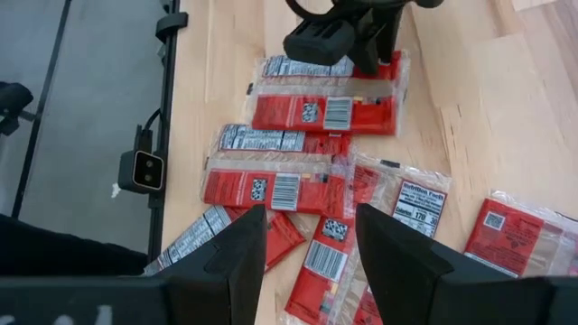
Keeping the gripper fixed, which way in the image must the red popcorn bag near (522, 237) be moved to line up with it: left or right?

Left.

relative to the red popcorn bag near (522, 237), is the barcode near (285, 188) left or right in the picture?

Left.

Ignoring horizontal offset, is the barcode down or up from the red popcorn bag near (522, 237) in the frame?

Up.

